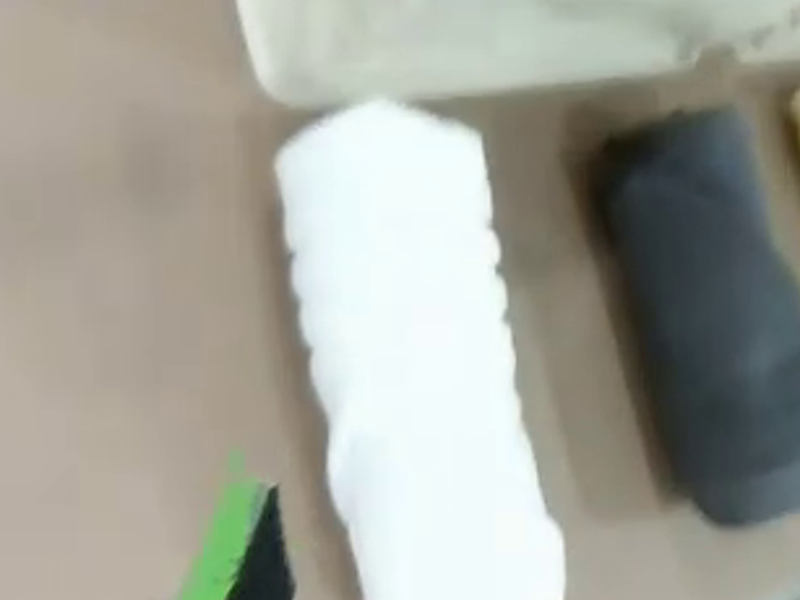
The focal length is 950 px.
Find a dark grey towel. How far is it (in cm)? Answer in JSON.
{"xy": [736, 384], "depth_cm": 44.3}
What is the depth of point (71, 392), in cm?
32.7
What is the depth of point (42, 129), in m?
0.337
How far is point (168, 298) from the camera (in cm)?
35.7
